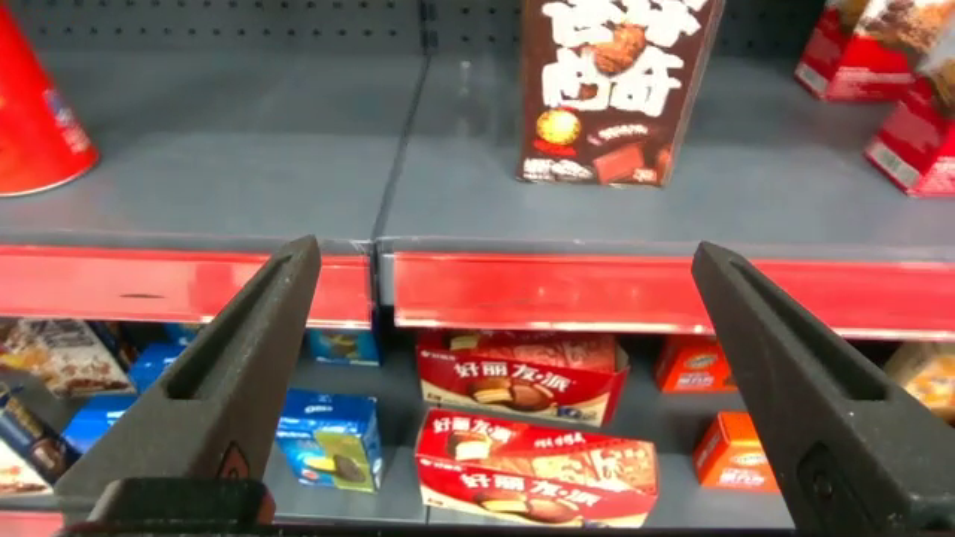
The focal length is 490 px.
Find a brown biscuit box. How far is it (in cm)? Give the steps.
Position in the image: (615, 52)
Edges: (524, 87), (694, 94)
Apparent span = sqrt((694 - 524)**2 + (94 - 87)**2) = 170 px
Actual span ~ 9.2 cm
Distance from the camera = focal length * actual span / apparent span = 490 * 9.2 / 170 = 26.5 cm
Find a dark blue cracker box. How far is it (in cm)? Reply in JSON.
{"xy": [326, 434], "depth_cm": 50.7}
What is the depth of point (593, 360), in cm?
58.2
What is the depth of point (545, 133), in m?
0.28
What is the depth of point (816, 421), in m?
0.08
